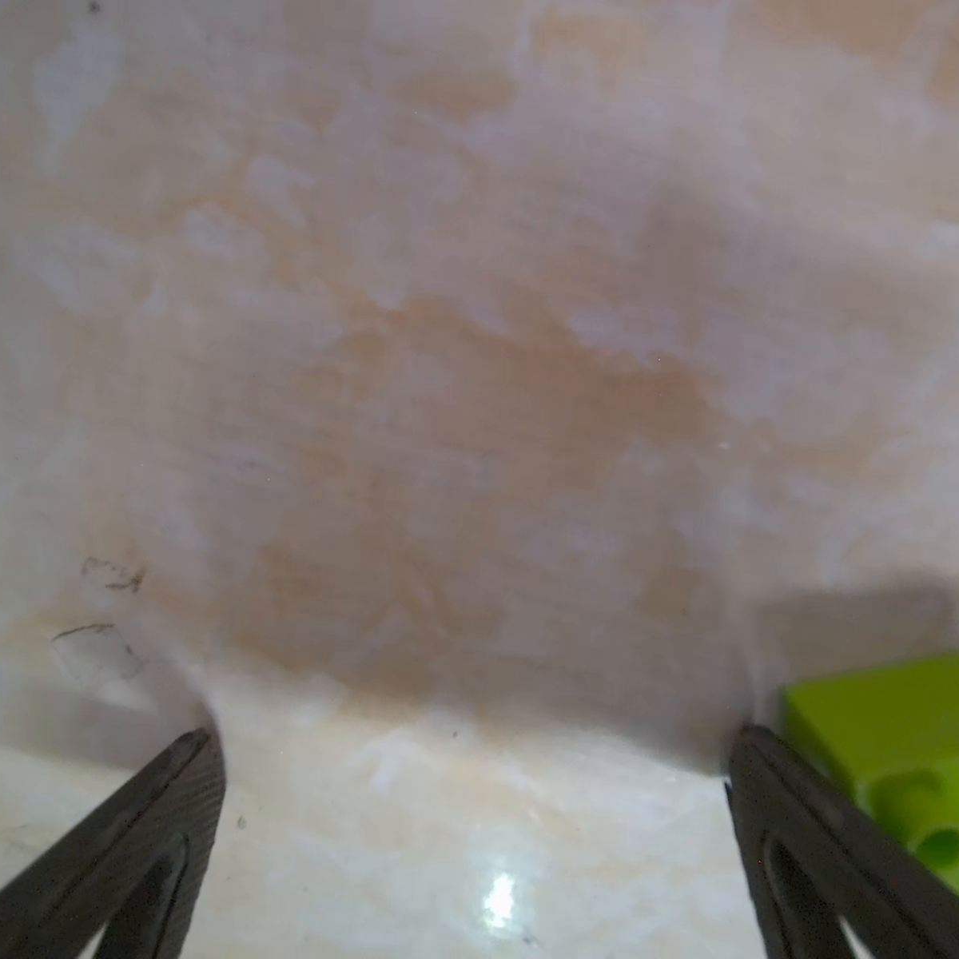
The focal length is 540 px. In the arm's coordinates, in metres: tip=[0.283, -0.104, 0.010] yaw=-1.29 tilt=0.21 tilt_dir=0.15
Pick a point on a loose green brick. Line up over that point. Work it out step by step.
Loose green brick: at (940, 773)
Where the gripper would land: (468, 756)
Offset right in the image: about 0.066 m
Offset up in the image: about 0.014 m, ignoring height (the point only appears below the landing spot because of the viewpoint)
Image right, in the arm's axes = (cos(yaw), sin(yaw)) = (cos(-1.29), sin(-1.29)) = (0.277, -0.961)
Image up, in the arm's axes = (-sin(yaw), cos(yaw)) = (0.961, 0.277)
Move = offset right * image right + offset up * image up = 0.066 * (0.277, -0.961) + 0.014 * (0.961, 0.277) = (0.032, -0.060) m
Goal = tip + move = (0.283, -0.104) + (0.032, -0.060) = (0.315, -0.164) m
Distance to move = sqrt(0.032^2 + (-0.060)^2) = 0.068 m
Lined up to begin with (within 0.02 m)? 0.068 >= 0.02, so no
